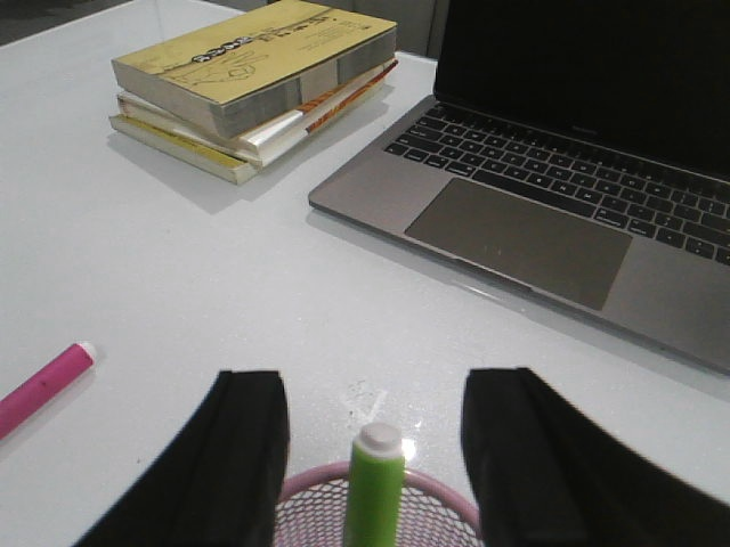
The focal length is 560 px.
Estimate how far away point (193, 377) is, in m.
0.31
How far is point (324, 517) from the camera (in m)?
0.17
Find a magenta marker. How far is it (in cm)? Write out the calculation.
Location: (64, 369)
Endpoints: (32, 376), (50, 398)
Apparent size = √((50 - 32)² + (398 - 376)²) = 28 px
Physical size ≈ 1.5 cm
Depth = focal length · physical size / apparent size = 560 · 1.5 / 28 = 30.0 cm
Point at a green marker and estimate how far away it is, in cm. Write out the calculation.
Location: (376, 462)
Endpoints: (349, 483), (400, 488)
Apparent size = √((400 - 349)² + (488 - 483)²) = 51 px
Physical size ≈ 1.2 cm
Depth = focal length · physical size / apparent size = 560 · 1.2 / 51 = 13.2 cm
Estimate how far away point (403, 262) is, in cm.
38.4
